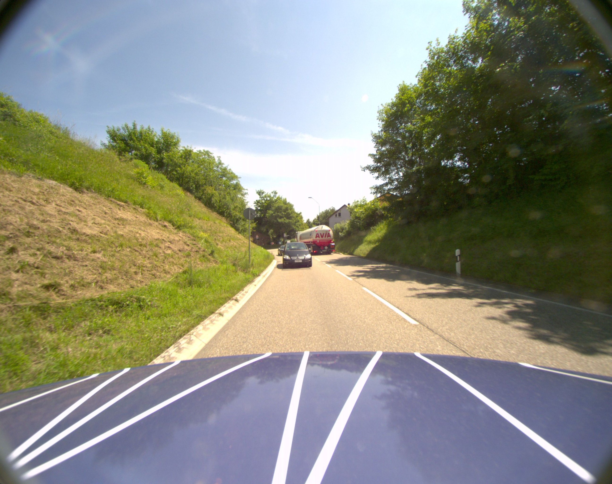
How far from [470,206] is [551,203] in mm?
4846

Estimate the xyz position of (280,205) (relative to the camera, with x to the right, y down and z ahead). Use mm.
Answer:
(-6809, -9813, 54276)

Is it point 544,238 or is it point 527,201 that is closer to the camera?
point 544,238

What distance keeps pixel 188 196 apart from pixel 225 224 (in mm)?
4700

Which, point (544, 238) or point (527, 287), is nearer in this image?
point (527, 287)

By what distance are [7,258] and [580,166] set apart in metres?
16.1

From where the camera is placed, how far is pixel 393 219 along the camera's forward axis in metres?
18.8

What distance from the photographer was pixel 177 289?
5.51 meters

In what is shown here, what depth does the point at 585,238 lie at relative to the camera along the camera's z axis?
6.22 metres

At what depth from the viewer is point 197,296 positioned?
557 centimetres

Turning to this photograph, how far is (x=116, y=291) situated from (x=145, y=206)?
246 inches

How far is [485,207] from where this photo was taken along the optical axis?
38.5ft

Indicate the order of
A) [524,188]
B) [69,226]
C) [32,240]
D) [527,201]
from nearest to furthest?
[32,240], [69,226], [527,201], [524,188]

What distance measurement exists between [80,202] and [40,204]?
1.36 m

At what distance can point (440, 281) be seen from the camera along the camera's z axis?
821 cm

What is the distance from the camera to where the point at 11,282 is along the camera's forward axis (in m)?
3.29

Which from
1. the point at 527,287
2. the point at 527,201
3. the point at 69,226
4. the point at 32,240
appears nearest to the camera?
the point at 32,240

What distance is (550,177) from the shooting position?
890 cm

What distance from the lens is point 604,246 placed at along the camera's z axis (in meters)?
5.71

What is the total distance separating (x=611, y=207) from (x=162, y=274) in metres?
12.9

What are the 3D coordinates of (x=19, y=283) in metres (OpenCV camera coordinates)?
(-4.51, 0.61, 3.36)

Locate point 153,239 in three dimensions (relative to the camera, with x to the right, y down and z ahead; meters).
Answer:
(-5.30, -0.15, 7.39)
